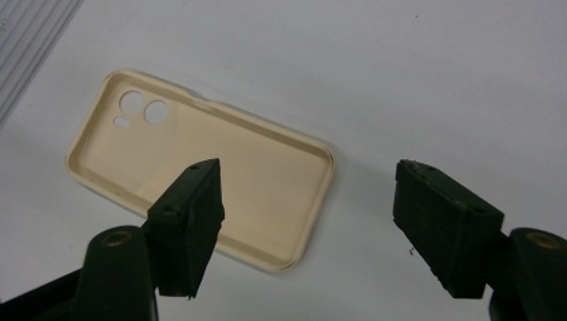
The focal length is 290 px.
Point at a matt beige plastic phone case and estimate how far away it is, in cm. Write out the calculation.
Position in the image: (154, 130)
Opposite edges: (84, 122), (316, 215)
Span in the image = √((316 − 84)² + (215 − 122)²) = 250 px
Real span ≈ 17.0 cm
Depth = focal length × real span / span in the image = 290 × 17.0 / 250 = 19.7 cm
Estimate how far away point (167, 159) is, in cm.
19.4
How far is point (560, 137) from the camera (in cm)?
16.9
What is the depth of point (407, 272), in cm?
16.7
